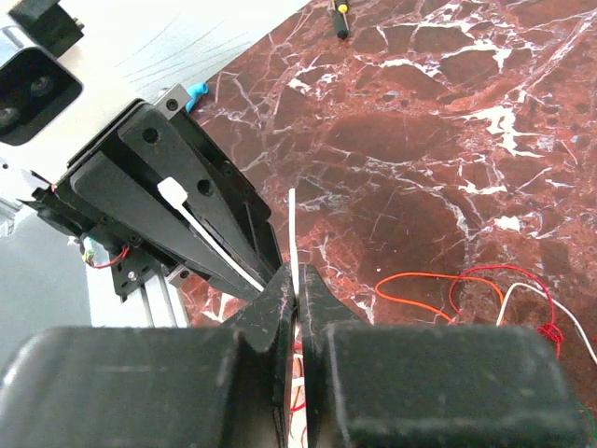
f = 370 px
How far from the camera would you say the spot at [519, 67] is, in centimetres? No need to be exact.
41cm, roughly.
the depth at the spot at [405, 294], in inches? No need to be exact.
Its depth is about 13in.
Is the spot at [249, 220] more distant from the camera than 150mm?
yep
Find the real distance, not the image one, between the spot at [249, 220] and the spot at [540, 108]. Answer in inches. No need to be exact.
My estimate is 13in.
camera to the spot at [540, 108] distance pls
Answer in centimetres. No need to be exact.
Close to 37cm.
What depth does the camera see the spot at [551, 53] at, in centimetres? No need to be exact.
40cm from the camera.
